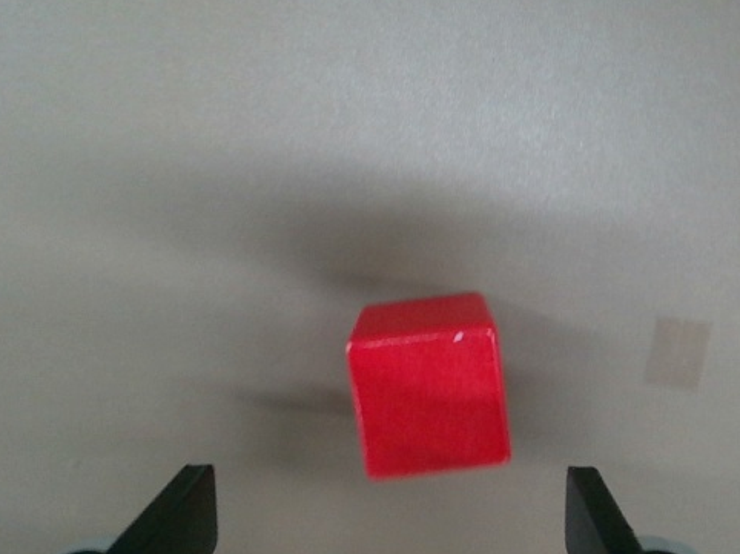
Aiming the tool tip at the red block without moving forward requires 0.9 cm to the right and 1.8 cm up.
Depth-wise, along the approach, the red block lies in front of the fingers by 3.5 cm.
